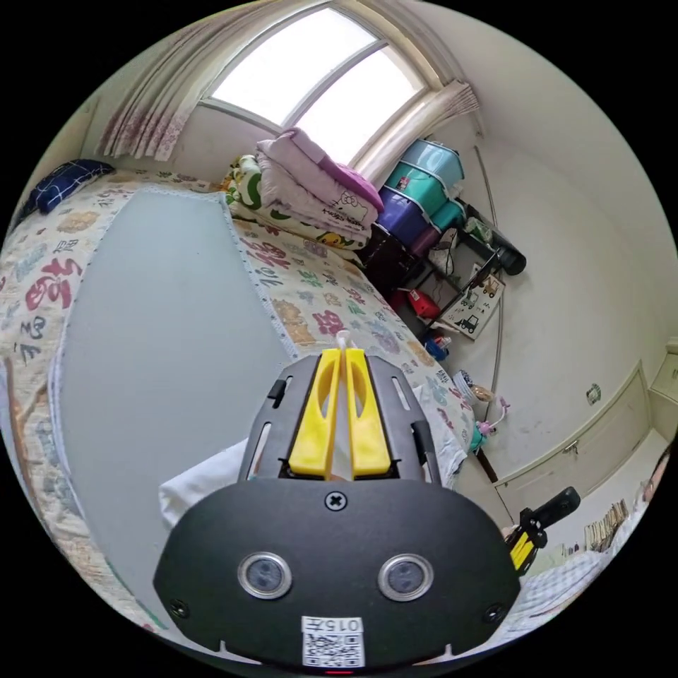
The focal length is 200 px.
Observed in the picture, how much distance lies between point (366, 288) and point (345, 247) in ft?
1.165

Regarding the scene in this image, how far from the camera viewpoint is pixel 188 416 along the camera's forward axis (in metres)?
0.245

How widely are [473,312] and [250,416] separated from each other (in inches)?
86.60

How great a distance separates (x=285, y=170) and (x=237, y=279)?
0.694 m

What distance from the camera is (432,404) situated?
75.9cm

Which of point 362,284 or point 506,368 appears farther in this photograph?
point 506,368

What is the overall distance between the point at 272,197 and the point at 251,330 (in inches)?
28.97

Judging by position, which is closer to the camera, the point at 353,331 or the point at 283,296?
the point at 283,296

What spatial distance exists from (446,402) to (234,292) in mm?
1000

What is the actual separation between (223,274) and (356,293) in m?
0.712

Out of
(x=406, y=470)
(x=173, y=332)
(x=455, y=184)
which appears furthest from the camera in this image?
(x=455, y=184)

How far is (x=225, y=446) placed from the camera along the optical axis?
25.6cm

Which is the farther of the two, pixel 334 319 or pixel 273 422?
pixel 334 319

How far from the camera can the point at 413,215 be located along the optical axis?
1.423 m

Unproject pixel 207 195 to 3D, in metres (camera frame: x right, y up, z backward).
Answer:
(-0.774, 0.865, -0.791)

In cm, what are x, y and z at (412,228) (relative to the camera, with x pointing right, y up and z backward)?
(64.7, 105.2, -154.0)

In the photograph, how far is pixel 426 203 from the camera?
4.522ft

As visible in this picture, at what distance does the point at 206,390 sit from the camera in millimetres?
293

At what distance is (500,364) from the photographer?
5.504 ft

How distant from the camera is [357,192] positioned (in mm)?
965

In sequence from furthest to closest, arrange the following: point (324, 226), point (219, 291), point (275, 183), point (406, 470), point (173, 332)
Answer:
1. point (324, 226)
2. point (275, 183)
3. point (219, 291)
4. point (173, 332)
5. point (406, 470)

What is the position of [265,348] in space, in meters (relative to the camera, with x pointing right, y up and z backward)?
(-0.174, -0.008, -0.439)

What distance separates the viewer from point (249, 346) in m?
0.415
